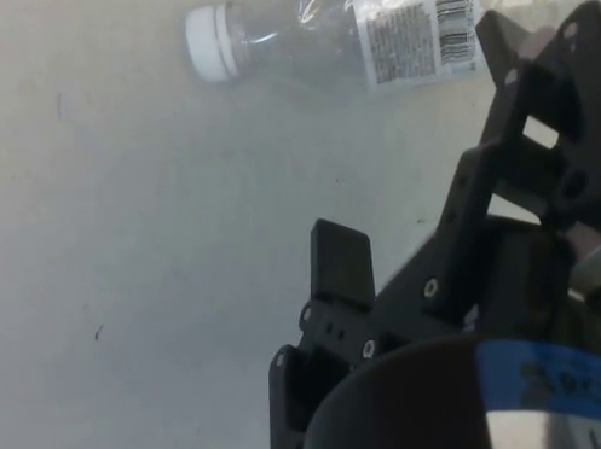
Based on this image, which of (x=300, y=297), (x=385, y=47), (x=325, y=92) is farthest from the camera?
(x=300, y=297)

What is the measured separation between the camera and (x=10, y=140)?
395 mm

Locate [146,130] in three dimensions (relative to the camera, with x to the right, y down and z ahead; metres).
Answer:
(-0.080, -0.049, 0.391)

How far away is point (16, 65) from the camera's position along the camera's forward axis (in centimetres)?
36.7

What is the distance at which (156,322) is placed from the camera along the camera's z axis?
486 millimetres

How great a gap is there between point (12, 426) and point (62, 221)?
213 millimetres

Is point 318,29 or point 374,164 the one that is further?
point 374,164

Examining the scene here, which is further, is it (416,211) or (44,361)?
(44,361)

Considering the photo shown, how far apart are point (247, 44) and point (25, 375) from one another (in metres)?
0.32

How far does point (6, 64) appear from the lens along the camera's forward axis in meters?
0.37

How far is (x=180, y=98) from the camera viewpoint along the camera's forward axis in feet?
1.24

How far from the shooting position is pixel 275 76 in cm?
37.0

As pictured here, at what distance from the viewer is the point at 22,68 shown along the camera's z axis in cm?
36.8

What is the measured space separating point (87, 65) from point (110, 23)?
2.6 cm

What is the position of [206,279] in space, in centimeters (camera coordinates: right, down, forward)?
(-5.9, 3.4, 46.0)

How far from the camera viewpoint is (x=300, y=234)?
0.44 metres

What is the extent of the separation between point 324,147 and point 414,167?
5.1 centimetres

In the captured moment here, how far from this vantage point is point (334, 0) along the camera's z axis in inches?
11.38

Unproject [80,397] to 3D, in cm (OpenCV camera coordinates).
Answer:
(-15.8, 12.5, 53.6)

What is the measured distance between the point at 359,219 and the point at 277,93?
0.09 meters

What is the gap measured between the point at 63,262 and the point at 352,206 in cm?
17.8

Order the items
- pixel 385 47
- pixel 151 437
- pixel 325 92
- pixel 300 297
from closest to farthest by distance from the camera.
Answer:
1. pixel 385 47
2. pixel 325 92
3. pixel 300 297
4. pixel 151 437

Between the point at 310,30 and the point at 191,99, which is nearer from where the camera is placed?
the point at 310,30
